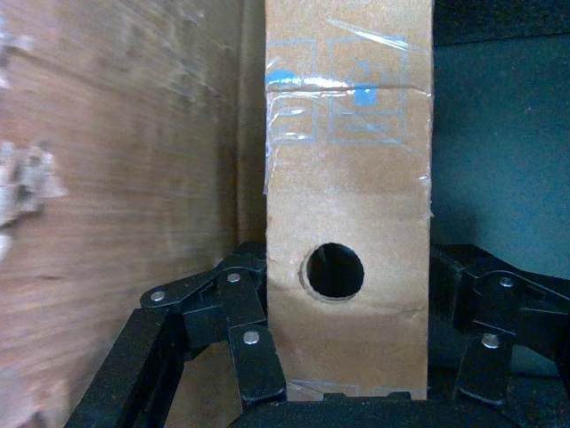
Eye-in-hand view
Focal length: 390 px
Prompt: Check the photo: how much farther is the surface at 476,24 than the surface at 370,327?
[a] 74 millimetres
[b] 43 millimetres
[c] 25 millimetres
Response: a

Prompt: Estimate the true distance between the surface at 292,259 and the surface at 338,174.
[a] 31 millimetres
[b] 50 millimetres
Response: a

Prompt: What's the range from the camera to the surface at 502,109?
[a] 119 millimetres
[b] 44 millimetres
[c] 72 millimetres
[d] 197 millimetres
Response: d

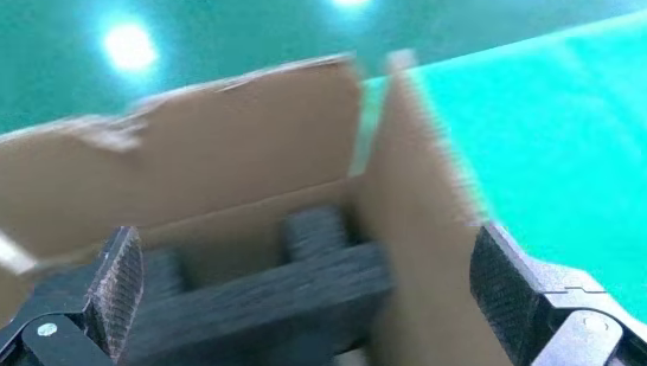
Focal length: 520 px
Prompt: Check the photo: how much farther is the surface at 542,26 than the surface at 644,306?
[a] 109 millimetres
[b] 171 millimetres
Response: a

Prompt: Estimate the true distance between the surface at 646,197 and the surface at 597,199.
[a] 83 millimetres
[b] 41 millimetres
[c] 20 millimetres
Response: b

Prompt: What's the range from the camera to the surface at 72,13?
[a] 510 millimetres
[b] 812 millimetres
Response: a

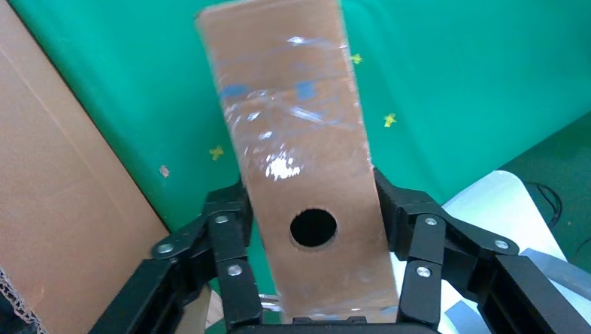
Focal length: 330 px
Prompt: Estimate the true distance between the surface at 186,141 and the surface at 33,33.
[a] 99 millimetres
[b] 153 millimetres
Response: b

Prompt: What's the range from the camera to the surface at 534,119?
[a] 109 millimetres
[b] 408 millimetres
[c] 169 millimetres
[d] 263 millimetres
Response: b

